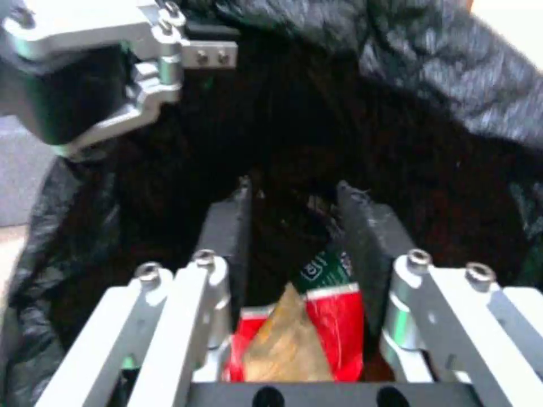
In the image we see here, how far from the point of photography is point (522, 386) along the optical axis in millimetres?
50

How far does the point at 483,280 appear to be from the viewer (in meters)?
0.07

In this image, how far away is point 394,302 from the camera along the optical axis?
82 millimetres

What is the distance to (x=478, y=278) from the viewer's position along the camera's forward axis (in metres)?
0.07

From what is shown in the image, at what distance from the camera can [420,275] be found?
0.259ft

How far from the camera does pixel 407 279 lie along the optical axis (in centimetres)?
7.9

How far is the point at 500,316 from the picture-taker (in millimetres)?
70

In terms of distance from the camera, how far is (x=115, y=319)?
2.64 inches
